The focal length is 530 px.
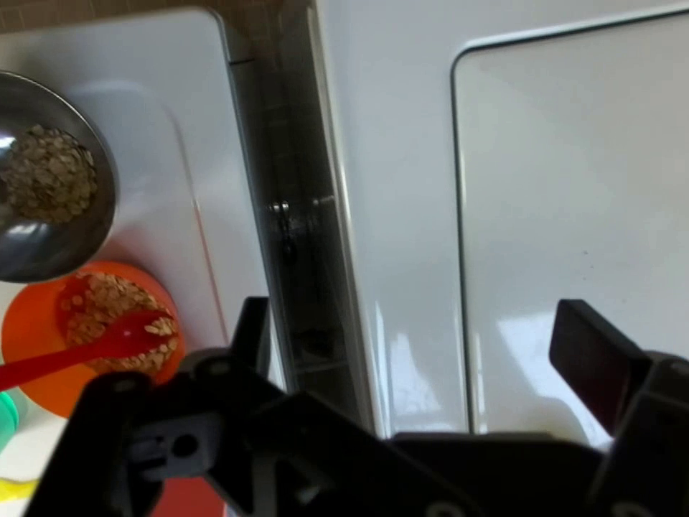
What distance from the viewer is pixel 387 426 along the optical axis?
446 millimetres

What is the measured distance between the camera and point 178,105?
33.7 cm

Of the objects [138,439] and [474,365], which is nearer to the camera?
[138,439]

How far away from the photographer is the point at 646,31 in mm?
369

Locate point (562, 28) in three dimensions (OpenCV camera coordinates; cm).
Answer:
(14.4, -15.3, 36.2)

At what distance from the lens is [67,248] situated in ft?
1.066

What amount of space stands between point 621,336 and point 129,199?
0.312m

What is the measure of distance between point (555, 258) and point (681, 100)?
13.7cm

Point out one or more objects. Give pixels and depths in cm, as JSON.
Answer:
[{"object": "red spoon", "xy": [54, 362], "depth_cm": 33.0}]

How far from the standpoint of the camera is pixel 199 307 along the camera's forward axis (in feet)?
1.261

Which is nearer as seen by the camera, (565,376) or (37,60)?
(565,376)

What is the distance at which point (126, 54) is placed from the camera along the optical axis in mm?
322

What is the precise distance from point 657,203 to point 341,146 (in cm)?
24.4

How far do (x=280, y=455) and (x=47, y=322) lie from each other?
32.5 centimetres

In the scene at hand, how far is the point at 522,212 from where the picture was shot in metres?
0.400

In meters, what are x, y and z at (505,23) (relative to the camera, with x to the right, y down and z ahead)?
(0.105, -0.154, 0.355)

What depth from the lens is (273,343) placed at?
0.405m

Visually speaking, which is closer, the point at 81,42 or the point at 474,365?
the point at 81,42
